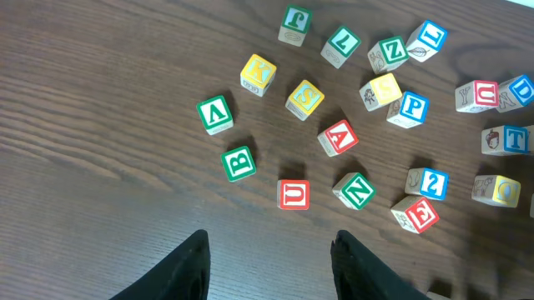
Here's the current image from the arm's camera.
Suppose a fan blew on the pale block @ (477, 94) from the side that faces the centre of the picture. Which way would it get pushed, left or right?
right
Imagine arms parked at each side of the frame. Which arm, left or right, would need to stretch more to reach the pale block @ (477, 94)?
left
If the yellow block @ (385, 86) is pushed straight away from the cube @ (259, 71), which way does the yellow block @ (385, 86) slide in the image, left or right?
right
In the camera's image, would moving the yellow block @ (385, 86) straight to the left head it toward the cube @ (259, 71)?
yes
